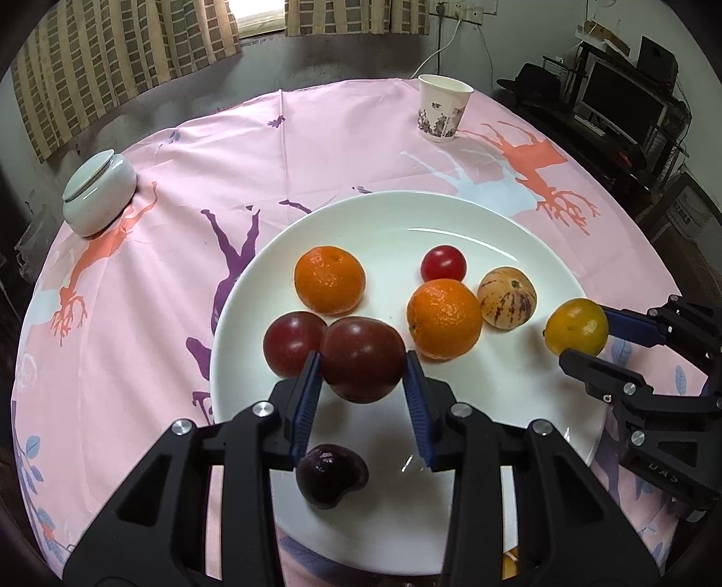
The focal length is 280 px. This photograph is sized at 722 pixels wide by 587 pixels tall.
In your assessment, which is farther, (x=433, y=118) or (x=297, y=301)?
(x=433, y=118)

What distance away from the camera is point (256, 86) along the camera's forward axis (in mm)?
726

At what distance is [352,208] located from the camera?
0.205m

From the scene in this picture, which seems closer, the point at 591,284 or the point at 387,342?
the point at 387,342

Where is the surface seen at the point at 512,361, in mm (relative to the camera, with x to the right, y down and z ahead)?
(103, 51, 162)

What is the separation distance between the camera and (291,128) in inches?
13.48

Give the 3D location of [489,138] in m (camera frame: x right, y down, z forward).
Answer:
(0.182, -0.209, 0.323)

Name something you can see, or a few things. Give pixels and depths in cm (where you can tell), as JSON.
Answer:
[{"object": "pink tablecloth", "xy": [316, 149], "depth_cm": 31.0}, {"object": "white lidded jar", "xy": [99, 194]}, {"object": "paper cup", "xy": [443, 109], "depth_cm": 27.9}, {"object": "dark red plum", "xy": [293, 346], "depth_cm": 13.7}, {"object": "yellow-green citrus", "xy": [576, 326], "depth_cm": 11.5}, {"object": "small red tomato", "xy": [443, 263], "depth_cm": 17.5}]

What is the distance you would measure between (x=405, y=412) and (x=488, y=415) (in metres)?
0.053

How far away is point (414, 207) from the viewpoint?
0.212m

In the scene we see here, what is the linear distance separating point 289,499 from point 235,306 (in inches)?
4.51

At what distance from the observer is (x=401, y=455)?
0.135m

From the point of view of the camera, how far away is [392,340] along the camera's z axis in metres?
0.112

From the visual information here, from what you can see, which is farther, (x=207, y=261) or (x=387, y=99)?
(x=387, y=99)

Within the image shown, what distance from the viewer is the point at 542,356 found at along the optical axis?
0.530 ft

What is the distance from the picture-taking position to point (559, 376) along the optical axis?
150mm

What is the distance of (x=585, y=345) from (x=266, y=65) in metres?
1.055

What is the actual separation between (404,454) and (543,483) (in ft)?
0.350
